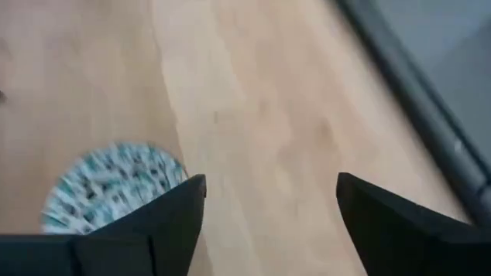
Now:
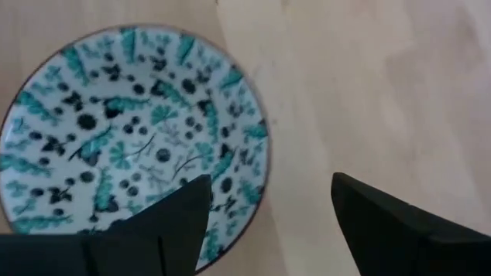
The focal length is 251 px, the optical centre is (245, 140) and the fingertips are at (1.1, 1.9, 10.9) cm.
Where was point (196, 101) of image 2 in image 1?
[159, 180]
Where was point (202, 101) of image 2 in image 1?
[162, 180]
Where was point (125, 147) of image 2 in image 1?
[112, 210]
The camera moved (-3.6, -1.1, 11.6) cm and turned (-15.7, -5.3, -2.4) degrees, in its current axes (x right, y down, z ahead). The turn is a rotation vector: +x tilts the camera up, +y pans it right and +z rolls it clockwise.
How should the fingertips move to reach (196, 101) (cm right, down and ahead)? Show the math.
In image 1: (159, 180)
Lens distortion: small
With the camera's turn undone = (159, 180) rotated by (15.7, 5.3, 2.4) degrees = (184, 108)
Parallax in x = 184 - 196 = -12 px
Pixels from centre = 184 - 245 = -61 px
Depth = (focal length · move right - pixels from centre · move ahead) / parallax = (251 · (-3.6) - (-61) · 11.6) / (-12) = (-903.6 - (-707.6)) / (-12) = -196 / (-12) = 16.3 cm
Right of the camera = (x - centre x) · depth / focal length = (196 - 245) · 16.3 / 251 = -3.2 cm
Down from the camera = (y - centre y) · depth / focal length = (101 - 140) · 16.3 / 251 = -2.5 cm
Offset = (right, down, depth) - fingertips = (-3.2, -2.5, 16.3) - (1.1, 1.9, 10.9) = (-4.3, -4.4, 5.4) cm
Would closing now pinch that exact spot? no
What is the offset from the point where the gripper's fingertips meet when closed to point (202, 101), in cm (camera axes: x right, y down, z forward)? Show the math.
In image 1: (162, 180)
Lens distortion: small
With the camera's turn undone = (162, 180) rotated by (15.7, 5.3, 2.4) degrees = (187, 108)
Parallax in x = 187 - 202 = -15 px
Pixels from centre = 187 - 245 = -58 px
Depth = (focal length · move right - pixels from centre · move ahead) / parallax = (251 · (-3.6) - (-58) · 11.6) / (-15) = (-903.6 - (-672.8)) / (-15) = -230.8 / (-15) = 15.4 cm
Right of the camera = (x - centre x) · depth / focal length = (202 - 245) · 15.4 / 251 = -2.6 cm
Down from the camera = (y - centre y) · depth / focal length = (101 - 140) · 15.4 / 251 = -2.4 cm
Offset = (right, down, depth) - fingertips = (-2.6, -2.4, 15.4) - (1.1, 1.9, 10.9) = (-3.7, -4.3, 4.5) cm
Would closing now pinch that exact spot? no
